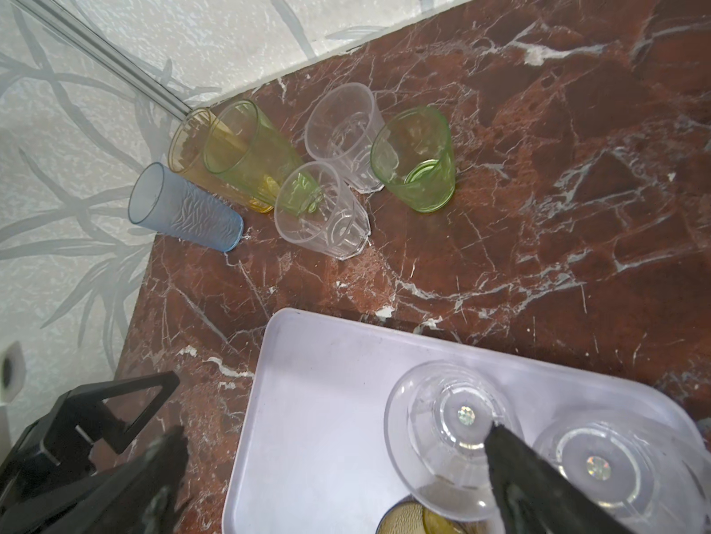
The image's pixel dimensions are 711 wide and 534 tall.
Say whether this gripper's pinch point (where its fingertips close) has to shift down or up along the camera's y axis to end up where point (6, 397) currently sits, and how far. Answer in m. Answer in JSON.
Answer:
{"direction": "down", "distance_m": 0.022}

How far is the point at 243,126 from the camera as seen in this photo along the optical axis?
1.131ft

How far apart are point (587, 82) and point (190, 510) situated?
64.5 centimetres

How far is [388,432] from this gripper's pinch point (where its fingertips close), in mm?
133

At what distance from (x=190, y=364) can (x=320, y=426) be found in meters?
0.26

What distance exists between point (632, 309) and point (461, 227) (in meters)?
0.14

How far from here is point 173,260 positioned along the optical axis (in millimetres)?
558

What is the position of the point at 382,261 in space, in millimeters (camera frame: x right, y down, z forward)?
(29, -5, 349)

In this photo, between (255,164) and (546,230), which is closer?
(546,230)

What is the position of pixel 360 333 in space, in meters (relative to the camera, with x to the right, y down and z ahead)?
(0.004, 0.069, 0.335)

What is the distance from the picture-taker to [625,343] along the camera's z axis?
0.785 ft

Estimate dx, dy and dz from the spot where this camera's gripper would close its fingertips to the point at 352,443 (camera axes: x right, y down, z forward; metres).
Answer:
(0.004, 0.119, 0.215)

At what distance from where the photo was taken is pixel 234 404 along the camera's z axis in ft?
1.30

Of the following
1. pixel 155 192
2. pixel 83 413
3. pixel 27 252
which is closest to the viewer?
pixel 83 413

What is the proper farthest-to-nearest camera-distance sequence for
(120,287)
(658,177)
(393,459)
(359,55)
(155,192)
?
(120,287)
(359,55)
(155,192)
(658,177)
(393,459)

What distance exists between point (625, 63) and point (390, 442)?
36.2 cm

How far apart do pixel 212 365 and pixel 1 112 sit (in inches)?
21.49

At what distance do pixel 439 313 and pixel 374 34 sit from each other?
415 mm

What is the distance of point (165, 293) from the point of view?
54.3cm

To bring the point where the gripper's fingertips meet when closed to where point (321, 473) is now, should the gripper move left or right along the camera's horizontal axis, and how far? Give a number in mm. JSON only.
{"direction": "left", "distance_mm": 28}

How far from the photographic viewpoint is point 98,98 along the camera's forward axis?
1.897ft

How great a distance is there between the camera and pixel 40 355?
522mm

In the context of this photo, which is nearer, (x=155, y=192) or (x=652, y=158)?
(x=652, y=158)

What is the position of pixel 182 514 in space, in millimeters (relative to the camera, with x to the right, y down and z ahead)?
(-238, 318, 392)

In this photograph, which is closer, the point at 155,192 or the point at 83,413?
the point at 83,413

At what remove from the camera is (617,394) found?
0.23 metres

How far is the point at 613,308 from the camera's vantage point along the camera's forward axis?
9.75 inches
